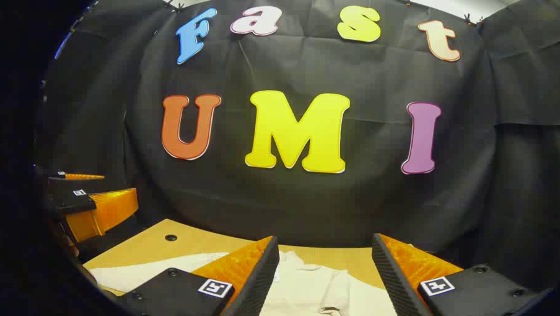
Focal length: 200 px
I'd like the distance from the camera to the spot at (297,95).
Answer:
687 mm, roughly.
I need to know if the spot at (258,138) is closer than 470 mm to the camera.
Answer:
No.
Now find how far the spot at (302,28) is from the spot at (165,136).
Answer:
It's about 786 mm.
Please report the distance between the lens and the spot at (302,28).
Answer:
That's 666 mm.
By what amount is the spot at (165,136) deeper than the spot at (409,81)?
Answer:
That's about 185 mm.
Find the depth of the spot at (210,221).
Answer:
The depth is 796 mm.
Need depth of the spot at (217,31) from the camera.
Answer:
Somewhere near 682 mm.
What's the distance between the spot at (409,81) and the spot at (297,95)?
Answer:
Close to 453 mm.
